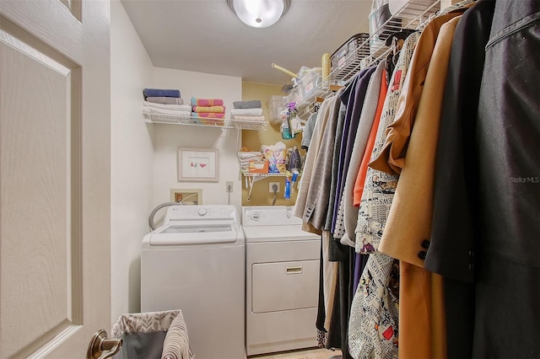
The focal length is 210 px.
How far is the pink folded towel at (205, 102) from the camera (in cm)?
187.9
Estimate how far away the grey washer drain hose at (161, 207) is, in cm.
187.0
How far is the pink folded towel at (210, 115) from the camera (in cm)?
185.4
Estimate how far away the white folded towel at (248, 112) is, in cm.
193.0
